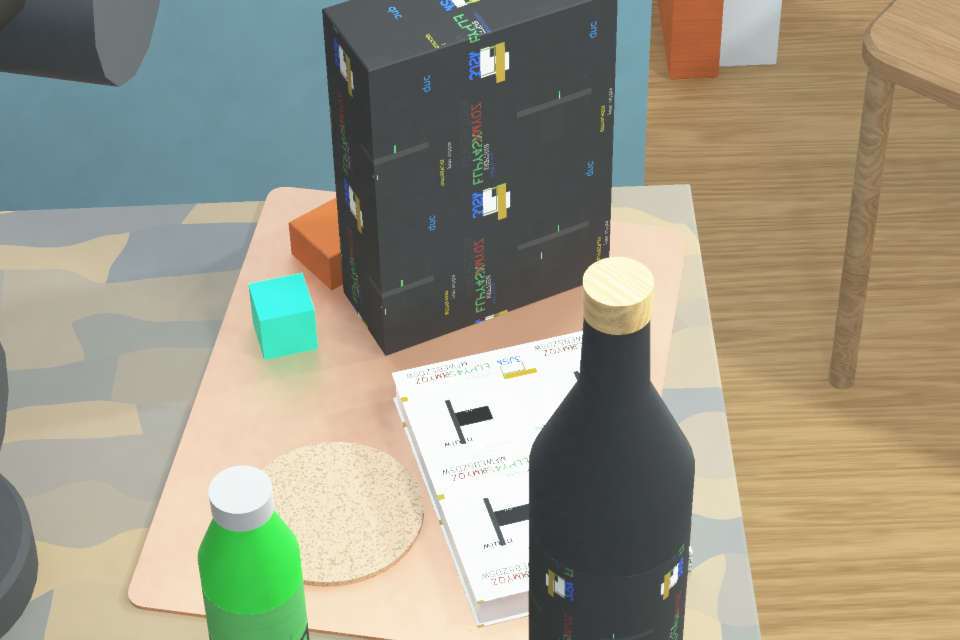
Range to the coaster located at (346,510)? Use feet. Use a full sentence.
The photo places the coaster located at (346,510) at a depth of 4.3 ft.

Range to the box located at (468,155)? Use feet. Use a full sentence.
The photo places the box located at (468,155) at a depth of 4.4 ft.

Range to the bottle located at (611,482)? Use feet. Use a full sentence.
The photo places the bottle located at (611,482) at a depth of 3.5 ft.

